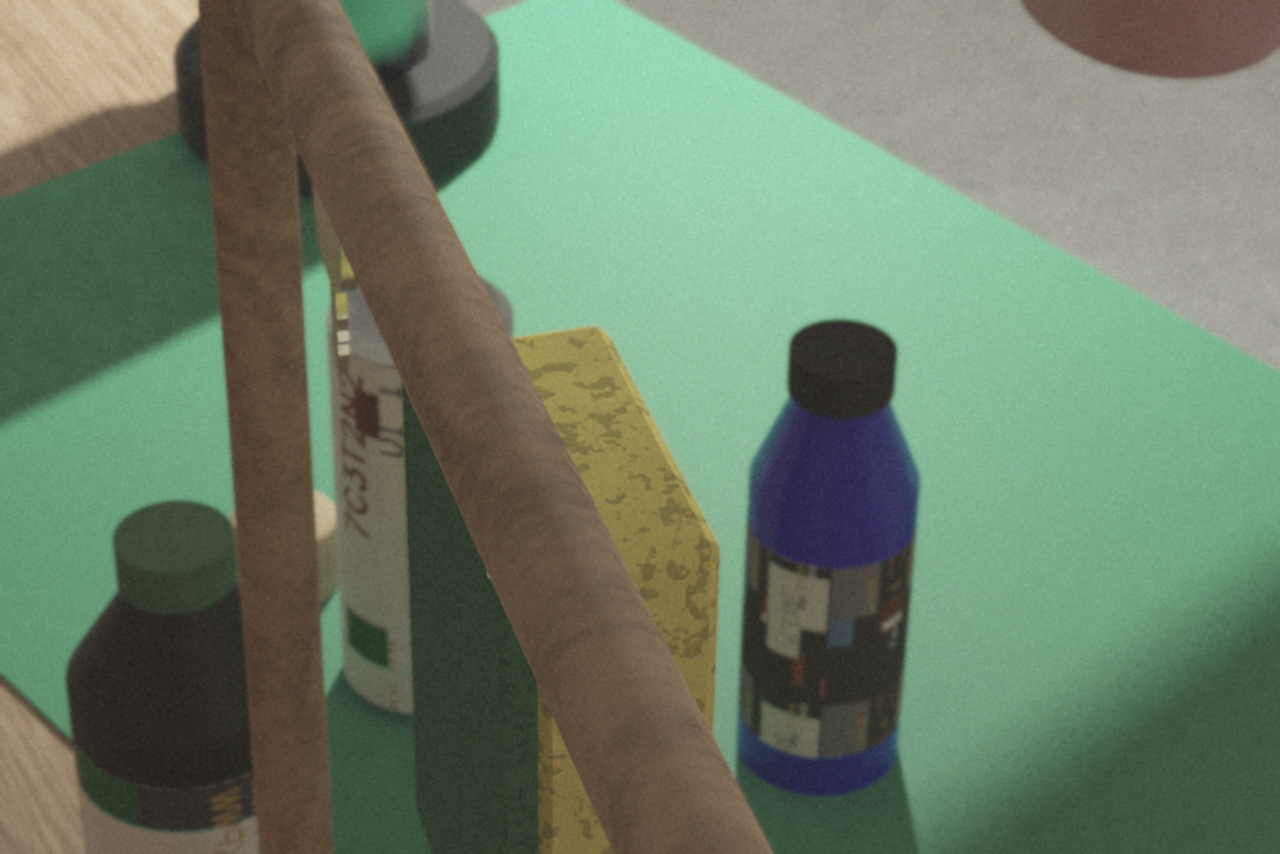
Question: pixel (1066, 575) vs the bottle at pixel (166, 694), which is further away
Answer: pixel (1066, 575)

Question: Report the depth value at pixel (1011, 446). Give it in inches. Leave out the unit.
Answer: 41.0

Question: Camera distance of pixel (430, 304) (inches)? Leave out the unit.
Answer: 17.2

Question: I want to know how far pixel (933, 626) is from the camera. Give it in inches. Leave out the unit.
Answer: 37.8

Question: What's the depth of pixel (828, 493) in this frame (inches)? Leave out the unit.
Answer: 32.9

Question: How far away does pixel (1230, 827) sit from the point where this was shot (inches)? Leave out the unit.
Answer: 34.9

